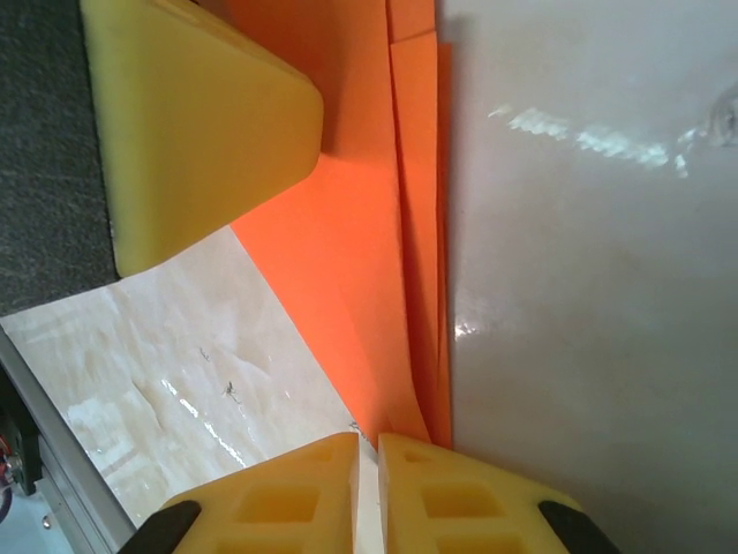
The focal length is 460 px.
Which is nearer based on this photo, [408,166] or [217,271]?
[408,166]

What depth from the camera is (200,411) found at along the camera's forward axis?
5.60 inches

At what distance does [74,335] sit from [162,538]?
193 millimetres

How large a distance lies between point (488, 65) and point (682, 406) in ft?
0.17

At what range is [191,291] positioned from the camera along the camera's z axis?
13.1cm

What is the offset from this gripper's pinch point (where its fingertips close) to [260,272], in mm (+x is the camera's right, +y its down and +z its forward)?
(-27, -37, 15)

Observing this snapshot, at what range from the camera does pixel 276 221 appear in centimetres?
9.8

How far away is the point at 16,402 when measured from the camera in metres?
0.31

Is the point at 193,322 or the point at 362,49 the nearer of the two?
the point at 362,49

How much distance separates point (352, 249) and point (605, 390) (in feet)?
0.16

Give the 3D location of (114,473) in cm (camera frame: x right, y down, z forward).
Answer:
(-12.0, 9.0, 21.1)

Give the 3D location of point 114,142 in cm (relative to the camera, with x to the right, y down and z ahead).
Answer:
(-2.5, -1.3, 4.4)

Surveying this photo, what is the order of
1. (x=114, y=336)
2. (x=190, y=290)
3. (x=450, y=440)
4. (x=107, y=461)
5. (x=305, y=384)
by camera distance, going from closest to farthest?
(x=450, y=440), (x=305, y=384), (x=190, y=290), (x=114, y=336), (x=107, y=461)

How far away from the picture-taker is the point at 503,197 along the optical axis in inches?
2.62

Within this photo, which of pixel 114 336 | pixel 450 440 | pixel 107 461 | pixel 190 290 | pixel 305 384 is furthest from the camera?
pixel 107 461

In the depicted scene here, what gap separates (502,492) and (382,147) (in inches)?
2.23

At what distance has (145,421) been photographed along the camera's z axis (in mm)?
174

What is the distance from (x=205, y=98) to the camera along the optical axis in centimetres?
5.2

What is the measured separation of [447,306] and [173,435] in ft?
0.42

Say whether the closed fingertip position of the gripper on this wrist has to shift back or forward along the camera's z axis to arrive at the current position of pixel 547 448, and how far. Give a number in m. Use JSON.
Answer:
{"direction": "back", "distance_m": 0.024}

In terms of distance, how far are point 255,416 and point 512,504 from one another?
7.8 cm

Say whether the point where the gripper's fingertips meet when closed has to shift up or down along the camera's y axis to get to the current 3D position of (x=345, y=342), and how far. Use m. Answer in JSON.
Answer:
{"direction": "up", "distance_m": 0.023}

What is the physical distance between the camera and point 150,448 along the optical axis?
0.18 meters

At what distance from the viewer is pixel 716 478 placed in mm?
56

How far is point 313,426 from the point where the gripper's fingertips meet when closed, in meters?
0.02

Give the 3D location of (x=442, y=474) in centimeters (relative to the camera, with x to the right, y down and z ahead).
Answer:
(1.1, 3.0, 7.1)

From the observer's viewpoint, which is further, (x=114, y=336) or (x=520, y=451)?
(x=114, y=336)
